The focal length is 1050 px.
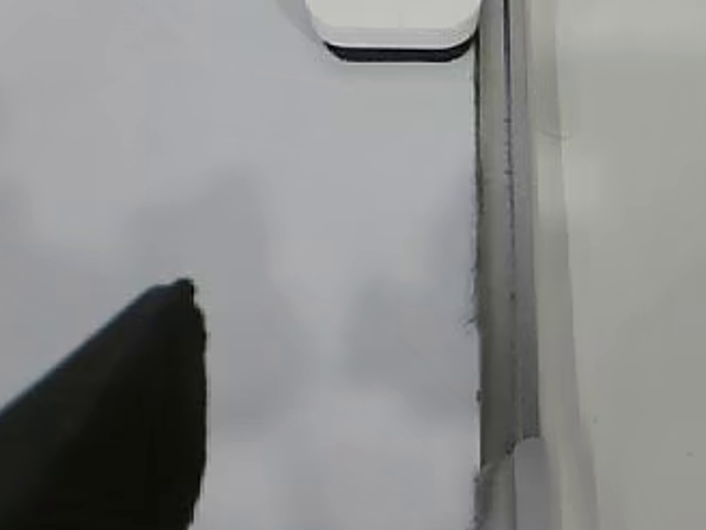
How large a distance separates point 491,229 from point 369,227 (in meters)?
0.040

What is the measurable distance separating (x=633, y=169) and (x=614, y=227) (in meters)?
0.024

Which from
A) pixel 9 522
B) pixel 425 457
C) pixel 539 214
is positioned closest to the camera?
pixel 9 522

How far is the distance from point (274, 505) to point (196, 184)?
4.30 inches

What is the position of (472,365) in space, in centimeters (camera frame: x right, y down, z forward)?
(3.5, 2.9, 31.6)

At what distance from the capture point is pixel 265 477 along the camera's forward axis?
0.306m

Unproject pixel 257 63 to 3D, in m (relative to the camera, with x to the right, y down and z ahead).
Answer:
(-0.034, -0.071, 0.376)

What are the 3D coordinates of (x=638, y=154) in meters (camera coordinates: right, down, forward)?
(0.097, -0.037, 0.353)

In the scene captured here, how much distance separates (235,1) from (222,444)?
6.59 inches

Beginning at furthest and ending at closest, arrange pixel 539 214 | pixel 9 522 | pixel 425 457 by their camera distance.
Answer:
pixel 539 214 → pixel 425 457 → pixel 9 522

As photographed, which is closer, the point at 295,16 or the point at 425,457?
the point at 425,457

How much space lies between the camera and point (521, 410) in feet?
1.027

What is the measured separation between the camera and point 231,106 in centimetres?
36.8

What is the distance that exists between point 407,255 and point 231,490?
0.280ft

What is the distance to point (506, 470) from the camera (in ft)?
0.992

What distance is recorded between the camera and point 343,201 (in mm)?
345

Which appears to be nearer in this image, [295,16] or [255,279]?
[255,279]

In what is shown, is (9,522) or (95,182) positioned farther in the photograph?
(95,182)

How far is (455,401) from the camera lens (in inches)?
12.25

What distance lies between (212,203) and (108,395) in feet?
0.839

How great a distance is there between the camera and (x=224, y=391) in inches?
12.55

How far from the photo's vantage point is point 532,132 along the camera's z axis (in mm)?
360

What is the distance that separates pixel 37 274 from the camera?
0.344 m
